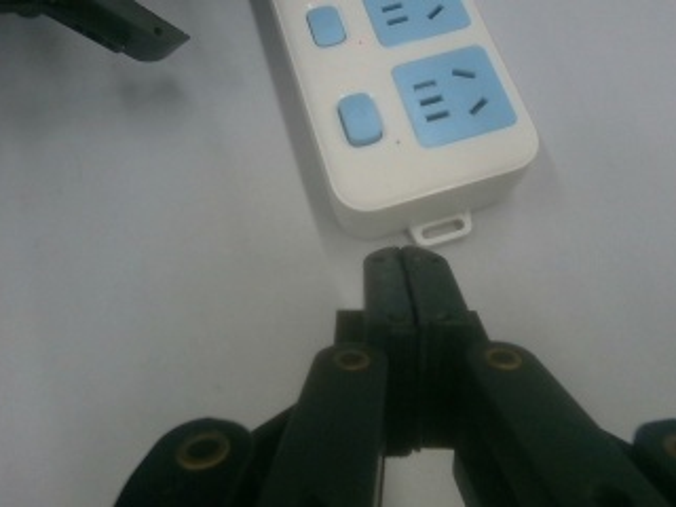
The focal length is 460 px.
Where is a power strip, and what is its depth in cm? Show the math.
Location: (410, 104)
Edge pixels: (313, 135), (507, 76)
Size in pixels = sqrt((507 - 313)^2 + (135 - 76)^2) = 203 px
True size: about 7.1 cm
Distance from the camera = focal length * true size / size in pixels = 460 * 7.1 / 203 = 16.1 cm
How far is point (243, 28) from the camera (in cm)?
20.4
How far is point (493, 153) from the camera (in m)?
0.150
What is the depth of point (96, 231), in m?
0.176
